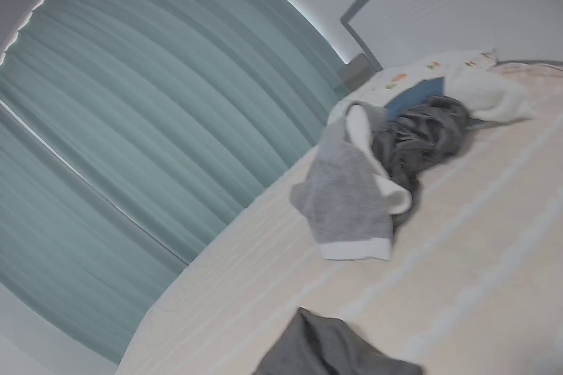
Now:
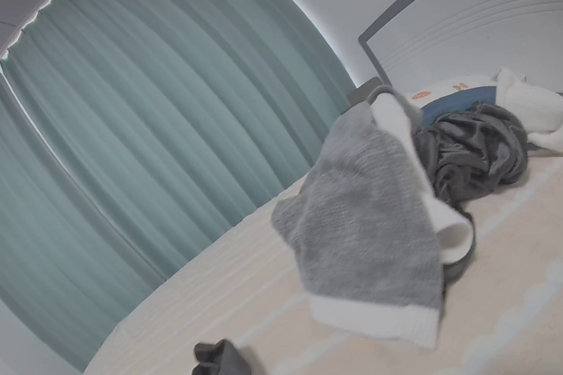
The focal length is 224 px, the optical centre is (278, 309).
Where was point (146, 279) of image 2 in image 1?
[168, 266]
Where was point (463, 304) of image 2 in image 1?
[407, 235]
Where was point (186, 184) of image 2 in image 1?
[196, 173]
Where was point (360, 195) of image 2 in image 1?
[342, 181]
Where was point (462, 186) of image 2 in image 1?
[415, 162]
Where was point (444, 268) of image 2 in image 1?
[392, 216]
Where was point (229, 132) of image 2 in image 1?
[230, 119]
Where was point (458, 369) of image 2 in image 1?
[401, 266]
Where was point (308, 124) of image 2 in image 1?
[303, 103]
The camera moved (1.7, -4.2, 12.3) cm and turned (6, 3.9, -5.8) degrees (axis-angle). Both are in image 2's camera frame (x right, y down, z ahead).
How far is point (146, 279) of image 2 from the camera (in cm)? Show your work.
In image 1: (168, 266)
Lens distortion: too large to triangulate
Depth: about 144.7 cm
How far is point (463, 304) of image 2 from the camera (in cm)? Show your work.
In image 1: (407, 235)
Lens distortion: too large to triangulate
Depth: about 12.1 cm
